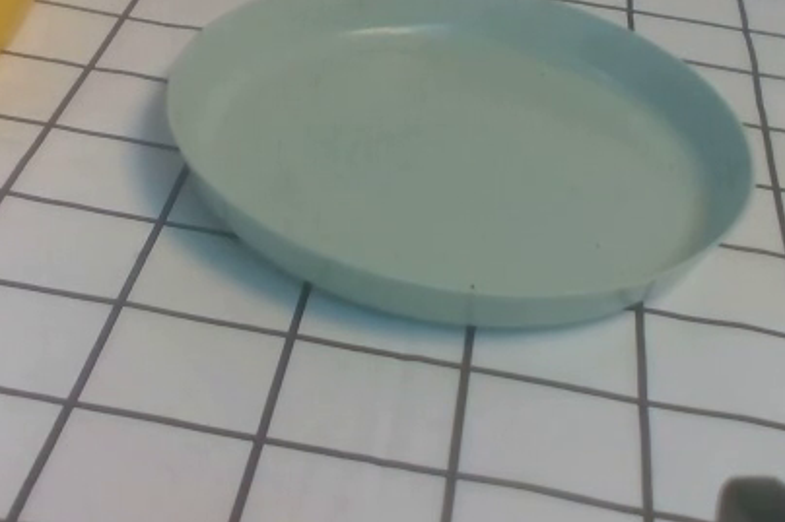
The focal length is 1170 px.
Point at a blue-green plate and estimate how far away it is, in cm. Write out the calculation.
Position in the image: (453, 154)
Edge pixels: (166, 95), (743, 211)
Size in pixels = √((743 - 166)² + (211 - 95)²) = 589 px
True size ≈ 18.8 cm
Depth = focal length × true size / size in pixels = 1170 × 18.8 / 589 = 37.3 cm
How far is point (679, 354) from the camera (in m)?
0.345
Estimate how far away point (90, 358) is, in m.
0.324
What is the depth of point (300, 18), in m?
0.441
